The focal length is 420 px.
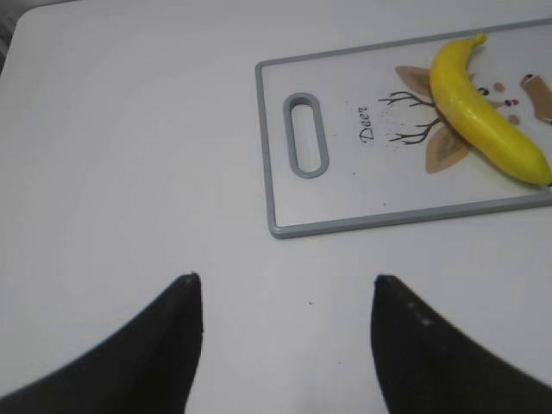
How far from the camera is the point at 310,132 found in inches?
17.78

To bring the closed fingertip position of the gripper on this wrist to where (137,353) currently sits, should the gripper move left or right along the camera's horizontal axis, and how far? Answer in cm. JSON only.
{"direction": "left", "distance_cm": 2.8}

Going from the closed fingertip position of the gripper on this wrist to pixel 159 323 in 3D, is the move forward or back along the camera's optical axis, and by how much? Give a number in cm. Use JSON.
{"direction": "back", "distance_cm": 3.1}

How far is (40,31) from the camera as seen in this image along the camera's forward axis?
1.893 feet

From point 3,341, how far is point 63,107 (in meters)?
0.266

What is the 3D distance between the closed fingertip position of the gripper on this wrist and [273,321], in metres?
0.255

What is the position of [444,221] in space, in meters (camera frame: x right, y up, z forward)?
(0.154, -0.025, 0.394)

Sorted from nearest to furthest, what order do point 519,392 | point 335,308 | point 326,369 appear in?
point 519,392 < point 326,369 < point 335,308

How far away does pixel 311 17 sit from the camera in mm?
536

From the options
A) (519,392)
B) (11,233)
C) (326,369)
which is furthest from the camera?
(11,233)

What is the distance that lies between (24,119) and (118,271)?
0.242m

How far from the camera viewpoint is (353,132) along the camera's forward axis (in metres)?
0.443

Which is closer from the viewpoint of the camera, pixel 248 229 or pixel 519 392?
pixel 519 392

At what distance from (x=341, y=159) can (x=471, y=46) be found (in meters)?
0.187

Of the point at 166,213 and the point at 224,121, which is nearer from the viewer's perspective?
the point at 166,213

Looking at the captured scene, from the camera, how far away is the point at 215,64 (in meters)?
0.516

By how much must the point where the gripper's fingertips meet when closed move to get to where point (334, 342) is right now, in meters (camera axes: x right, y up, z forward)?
(0.044, -0.091, 0.231)

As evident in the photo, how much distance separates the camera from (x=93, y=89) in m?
0.516

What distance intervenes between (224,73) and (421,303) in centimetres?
45.1

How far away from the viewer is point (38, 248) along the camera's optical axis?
0.419m

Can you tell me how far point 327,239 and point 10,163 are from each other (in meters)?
0.359

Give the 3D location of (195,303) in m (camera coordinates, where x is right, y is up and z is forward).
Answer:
(-0.022, -0.029, 0.111)

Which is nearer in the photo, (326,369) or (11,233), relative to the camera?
(326,369)

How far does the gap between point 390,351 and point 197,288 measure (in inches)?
2.05

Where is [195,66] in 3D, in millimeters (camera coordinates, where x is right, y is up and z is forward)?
(-101, 154, 517)

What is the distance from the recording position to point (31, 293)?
1.303 ft

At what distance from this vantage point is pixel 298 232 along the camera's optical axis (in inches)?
15.47
